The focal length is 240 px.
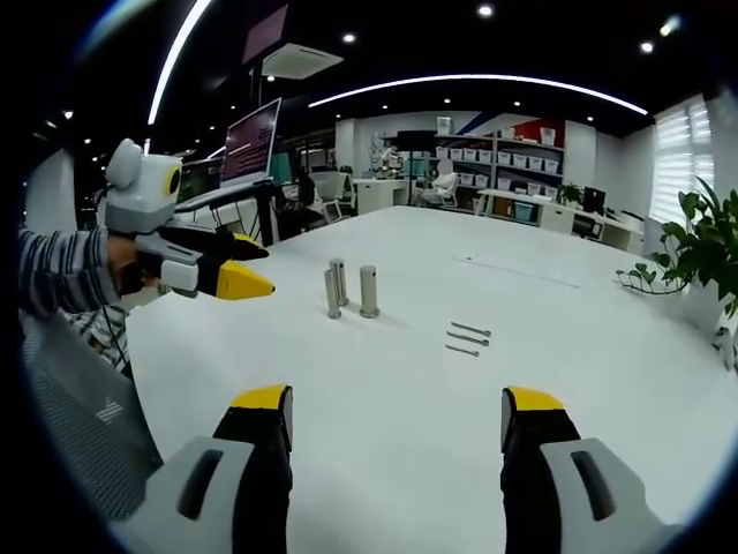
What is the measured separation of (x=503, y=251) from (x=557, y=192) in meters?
4.67

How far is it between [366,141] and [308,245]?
20.103ft

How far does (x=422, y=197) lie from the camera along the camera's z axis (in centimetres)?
400.2

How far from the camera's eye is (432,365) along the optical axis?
0.760 ft

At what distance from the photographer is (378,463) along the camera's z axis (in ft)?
0.46

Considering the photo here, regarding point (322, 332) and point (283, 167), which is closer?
point (322, 332)

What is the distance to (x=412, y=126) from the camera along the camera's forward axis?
4.95 meters

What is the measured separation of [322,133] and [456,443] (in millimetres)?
6844

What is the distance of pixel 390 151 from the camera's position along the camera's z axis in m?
4.36

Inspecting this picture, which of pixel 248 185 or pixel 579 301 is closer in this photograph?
pixel 579 301

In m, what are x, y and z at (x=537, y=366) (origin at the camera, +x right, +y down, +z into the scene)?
(0.166, 0.091, 0.216)

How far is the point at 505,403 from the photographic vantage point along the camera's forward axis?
12.4cm

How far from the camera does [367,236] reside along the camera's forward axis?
0.66 m

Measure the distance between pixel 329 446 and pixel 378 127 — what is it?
6574 millimetres

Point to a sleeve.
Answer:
[58, 270]

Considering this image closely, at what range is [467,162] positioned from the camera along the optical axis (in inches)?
176.83

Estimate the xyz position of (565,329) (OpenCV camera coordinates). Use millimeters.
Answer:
(253, 66, 269)

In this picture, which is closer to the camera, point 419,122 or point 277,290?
point 277,290
